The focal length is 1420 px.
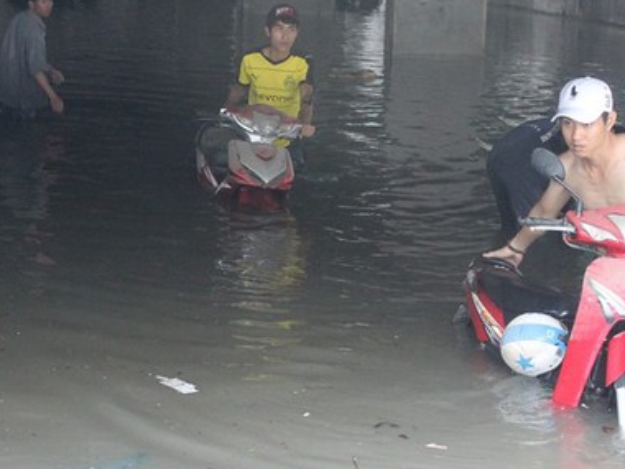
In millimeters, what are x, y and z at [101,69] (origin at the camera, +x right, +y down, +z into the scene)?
(-2729, -2124, 18384)

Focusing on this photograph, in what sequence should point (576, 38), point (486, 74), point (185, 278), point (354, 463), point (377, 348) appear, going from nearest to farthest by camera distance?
point (354, 463) → point (377, 348) → point (185, 278) → point (486, 74) → point (576, 38)

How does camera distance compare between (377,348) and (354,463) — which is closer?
(354,463)

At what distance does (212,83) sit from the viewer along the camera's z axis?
685 inches

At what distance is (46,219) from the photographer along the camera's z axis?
371 inches

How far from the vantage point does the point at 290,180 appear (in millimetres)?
9903

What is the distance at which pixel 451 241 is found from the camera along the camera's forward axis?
30.0ft

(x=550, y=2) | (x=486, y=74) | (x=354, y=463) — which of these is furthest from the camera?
(x=550, y=2)

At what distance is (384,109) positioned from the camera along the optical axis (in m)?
15.5

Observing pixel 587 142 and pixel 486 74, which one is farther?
pixel 486 74

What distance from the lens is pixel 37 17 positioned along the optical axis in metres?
12.6

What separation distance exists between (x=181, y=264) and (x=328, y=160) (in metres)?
3.91

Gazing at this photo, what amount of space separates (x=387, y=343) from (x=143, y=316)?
1.27 meters

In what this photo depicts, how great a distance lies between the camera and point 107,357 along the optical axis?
6.49 metres

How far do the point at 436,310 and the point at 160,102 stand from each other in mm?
8438

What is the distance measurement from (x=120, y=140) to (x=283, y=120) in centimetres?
340

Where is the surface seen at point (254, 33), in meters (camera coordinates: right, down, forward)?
(-1.02, -3.51, 24.82)

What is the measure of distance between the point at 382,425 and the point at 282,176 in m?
4.37

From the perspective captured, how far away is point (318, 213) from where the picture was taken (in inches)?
392

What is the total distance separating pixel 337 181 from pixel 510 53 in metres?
12.6

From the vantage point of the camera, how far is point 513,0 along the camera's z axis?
35576mm

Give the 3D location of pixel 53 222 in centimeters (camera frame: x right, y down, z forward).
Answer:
(-169, -8, 932)

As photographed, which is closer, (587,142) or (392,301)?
(587,142)
